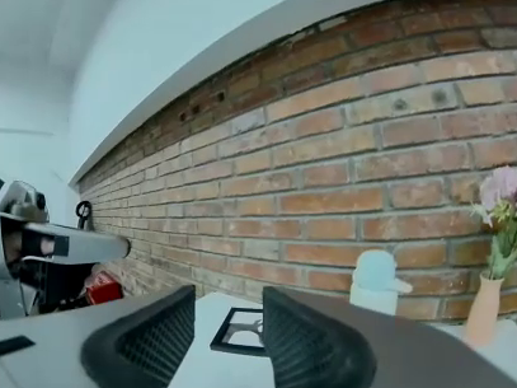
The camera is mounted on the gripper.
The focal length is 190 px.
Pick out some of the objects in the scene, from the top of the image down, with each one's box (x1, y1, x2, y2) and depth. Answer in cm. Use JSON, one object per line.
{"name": "red object", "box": [86, 271, 123, 305], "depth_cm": 109.5}
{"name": "black picture frame", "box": [210, 308, 268, 357], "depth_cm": 32.0}

